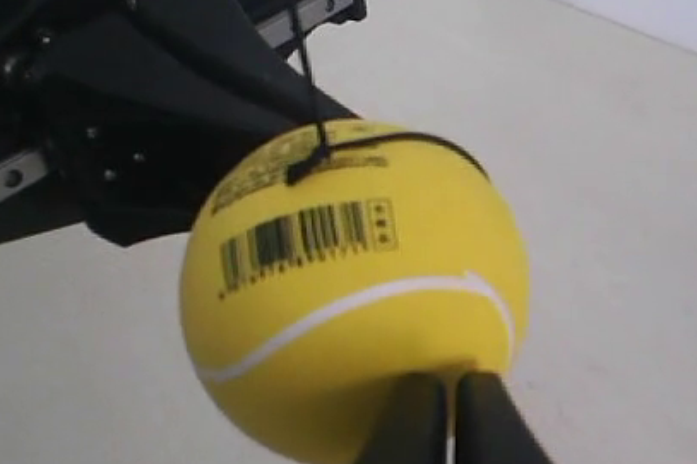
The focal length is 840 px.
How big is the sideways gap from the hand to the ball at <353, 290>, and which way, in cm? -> 1.3 centimetres left.
